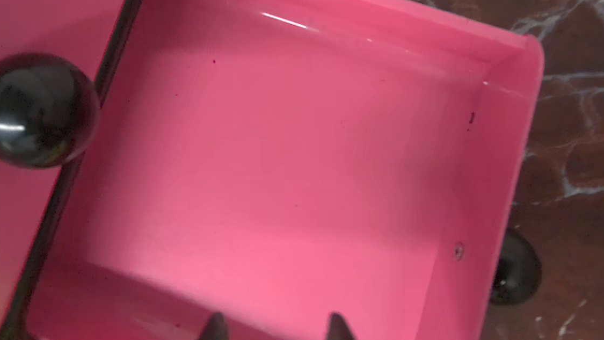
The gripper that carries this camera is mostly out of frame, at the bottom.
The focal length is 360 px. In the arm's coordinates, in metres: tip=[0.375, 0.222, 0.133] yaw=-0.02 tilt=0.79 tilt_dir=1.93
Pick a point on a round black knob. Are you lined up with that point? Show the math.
Round black knob: pixel (35, 100)
Going straight down, the gripper lands at: (335, 284)
Error right in the image ~ -0.050 m
Error up in the image ~ 0.052 m
Image right, in the arm's axes = (cos(yaw), sin(yaw)) = (cos(-0.02), sin(-0.02)) = (1.000, -0.020)
Image up, in the arm's axes = (-sin(yaw), cos(yaw)) = (0.020, 1.000)
Move = error right * image right + error up * image up = -0.050 * (1.000, -0.020) + 0.052 * (0.020, 1.000) = (-0.049, 0.053) m
Target = tip + move = (0.375, 0.222) + (-0.049, 0.053) = (0.326, 0.275) m
Distance to move = sqrt((-0.049)**2 + 0.053**2) = 0.072 m
Lined up (within 0.02 m)? 0.072 >= 0.02, so no
